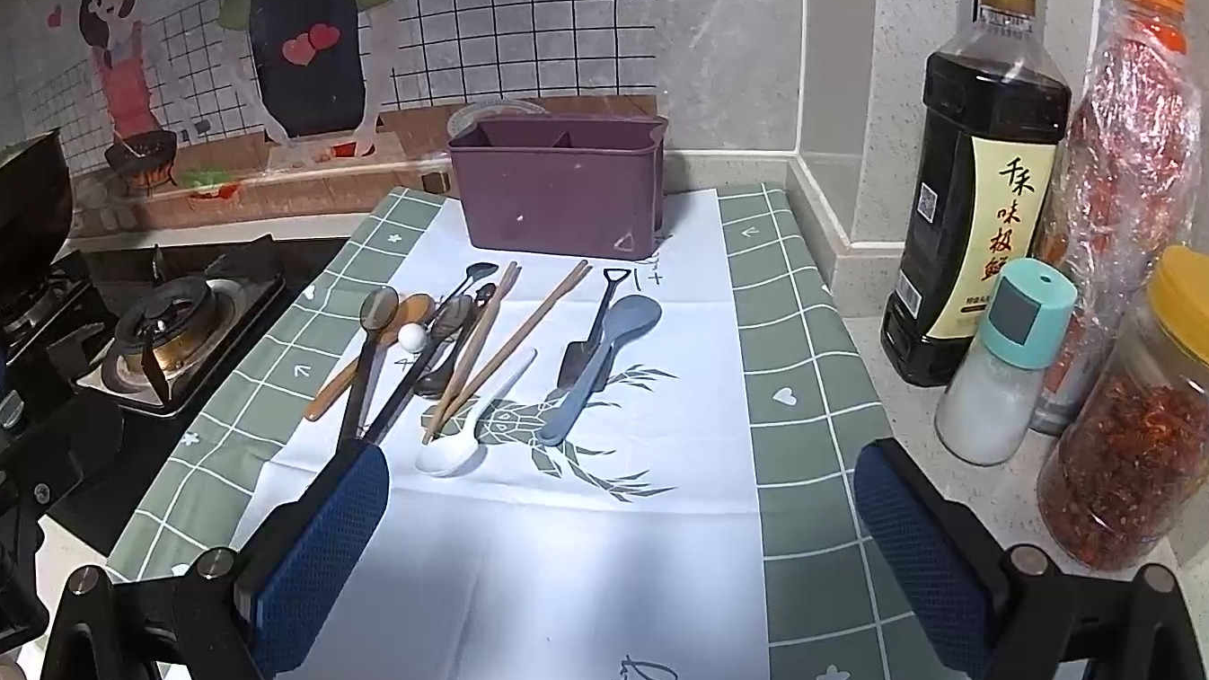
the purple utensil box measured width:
187 mm
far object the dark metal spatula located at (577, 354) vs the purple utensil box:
The purple utensil box
